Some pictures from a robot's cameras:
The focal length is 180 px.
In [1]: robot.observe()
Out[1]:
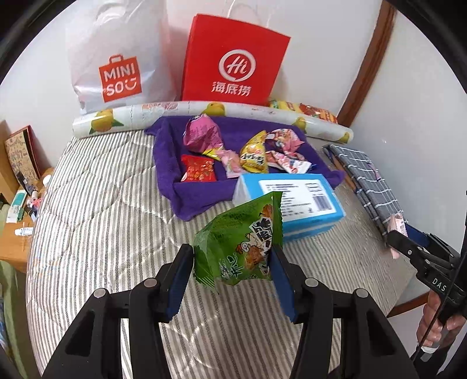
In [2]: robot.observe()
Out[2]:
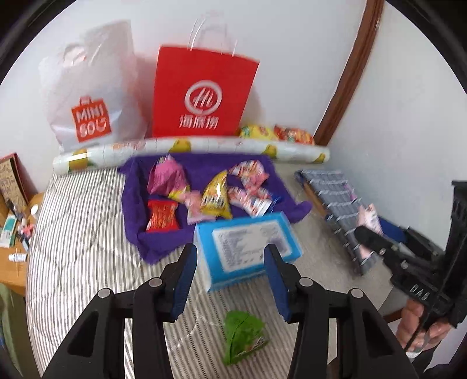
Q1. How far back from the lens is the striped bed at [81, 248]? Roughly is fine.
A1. The camera depth at the striped bed at [81, 248] is 22 centimetres.

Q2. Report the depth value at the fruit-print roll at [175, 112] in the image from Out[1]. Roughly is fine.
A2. The camera sees the fruit-print roll at [175, 112] in the image from Out[1] at a depth of 33 centimetres.

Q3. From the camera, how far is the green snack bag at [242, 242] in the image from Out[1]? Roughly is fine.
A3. The image puts the green snack bag at [242, 242] in the image from Out[1] at a depth of 11 centimetres.

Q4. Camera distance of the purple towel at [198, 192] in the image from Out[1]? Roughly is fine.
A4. The camera depth at the purple towel at [198, 192] in the image from Out[1] is 24 centimetres.

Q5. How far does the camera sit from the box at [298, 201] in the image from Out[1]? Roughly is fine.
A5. The camera is separated from the box at [298, 201] in the image from Out[1] by 23 centimetres.

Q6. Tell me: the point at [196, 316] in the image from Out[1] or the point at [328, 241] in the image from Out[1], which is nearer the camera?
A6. Looking at the point at [196, 316] in the image from Out[1] and the point at [328, 241] in the image from Out[1], what sits nearer the lens is the point at [196, 316] in the image from Out[1].

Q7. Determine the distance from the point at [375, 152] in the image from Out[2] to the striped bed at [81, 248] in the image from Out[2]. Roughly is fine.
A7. The vector from the point at [375, 152] in the image from Out[2] to the striped bed at [81, 248] in the image from Out[2] has a length of 91 centimetres.

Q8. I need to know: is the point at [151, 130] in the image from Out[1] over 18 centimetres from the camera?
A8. Yes

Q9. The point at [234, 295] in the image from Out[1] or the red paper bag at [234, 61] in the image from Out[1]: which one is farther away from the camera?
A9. Of the point at [234, 295] in the image from Out[1] and the red paper bag at [234, 61] in the image from Out[1], the one sitting further away is the red paper bag at [234, 61] in the image from Out[1].

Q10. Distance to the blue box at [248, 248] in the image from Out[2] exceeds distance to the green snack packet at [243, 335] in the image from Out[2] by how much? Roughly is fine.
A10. How much farther the blue box at [248, 248] in the image from Out[2] is than the green snack packet at [243, 335] in the image from Out[2] from the camera: 7 centimetres.

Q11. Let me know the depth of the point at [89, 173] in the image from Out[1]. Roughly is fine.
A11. The distance from the camera to the point at [89, 173] in the image from Out[1] is 25 centimetres.

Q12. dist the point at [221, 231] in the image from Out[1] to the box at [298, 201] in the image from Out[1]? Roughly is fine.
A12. In the real scene, the point at [221, 231] in the image from Out[1] and the box at [298, 201] in the image from Out[1] are separated by 15 centimetres, point to point.

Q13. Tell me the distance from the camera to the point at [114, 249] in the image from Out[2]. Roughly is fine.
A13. The point at [114, 249] in the image from Out[2] has a depth from the camera of 25 centimetres.

